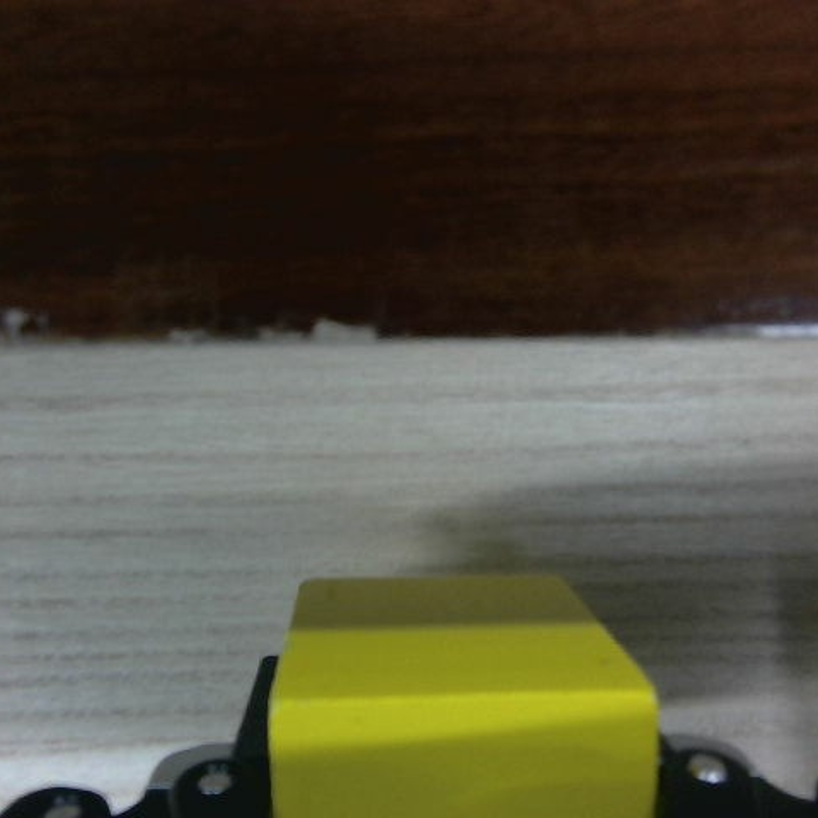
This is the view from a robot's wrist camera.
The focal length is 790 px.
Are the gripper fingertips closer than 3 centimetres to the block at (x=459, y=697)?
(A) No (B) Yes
A
